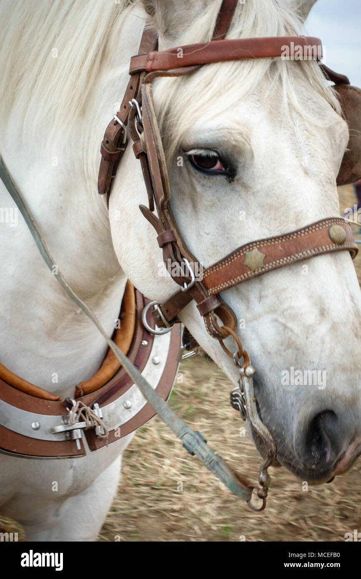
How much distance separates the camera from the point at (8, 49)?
41.7 inches

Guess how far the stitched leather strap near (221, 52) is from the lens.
35.3 inches

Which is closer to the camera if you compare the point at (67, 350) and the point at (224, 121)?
the point at (224, 121)

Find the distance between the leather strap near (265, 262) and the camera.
33.9 inches

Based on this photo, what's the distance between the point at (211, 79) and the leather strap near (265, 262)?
9.7 inches

